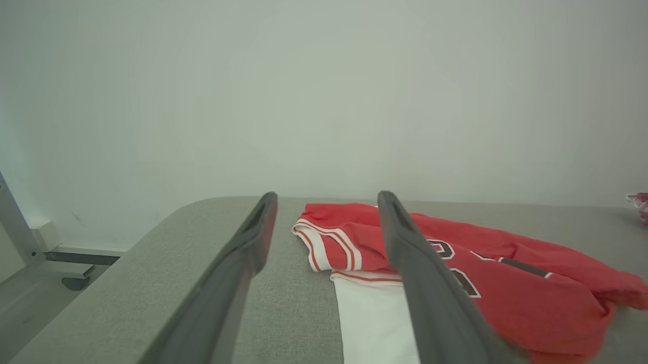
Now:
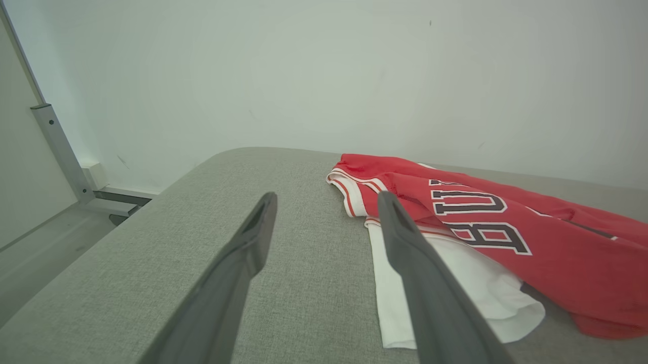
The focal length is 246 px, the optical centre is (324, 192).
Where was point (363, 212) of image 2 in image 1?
[328, 266]
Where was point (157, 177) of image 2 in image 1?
[116, 232]
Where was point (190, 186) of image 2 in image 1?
[151, 250]
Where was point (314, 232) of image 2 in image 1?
[280, 292]
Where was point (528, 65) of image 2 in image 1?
[465, 107]
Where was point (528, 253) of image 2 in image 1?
[478, 295]
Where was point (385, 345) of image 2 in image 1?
out of view
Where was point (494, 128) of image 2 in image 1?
[444, 163]
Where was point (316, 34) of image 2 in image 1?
[274, 89]
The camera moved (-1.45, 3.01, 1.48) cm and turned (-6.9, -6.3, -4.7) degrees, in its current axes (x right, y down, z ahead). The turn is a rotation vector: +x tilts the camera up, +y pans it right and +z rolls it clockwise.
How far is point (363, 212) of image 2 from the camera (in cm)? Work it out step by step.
Same point in image 1: (328, 266)
Lens distortion: small
With the camera's turn undone = (328, 266) rotated by (6.9, 6.3, 4.7) degrees = (350, 236)
Parallax in y = 236 - 212 = 24 px
Pixels from centre = 236 - 192 = 44 px
Depth = (focal length * move down - pixels from centre * move ahead) / parallax = (246 * 3.01 - 44 * 1.48) / 24 = (740.46 - 65.12) / 24 = 675.34 / 24 = 28.1 cm
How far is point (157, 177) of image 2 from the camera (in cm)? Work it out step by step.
Same point in image 1: (116, 232)
Lens distortion: too large to triangulate
Depth by eye: about 77.2 cm
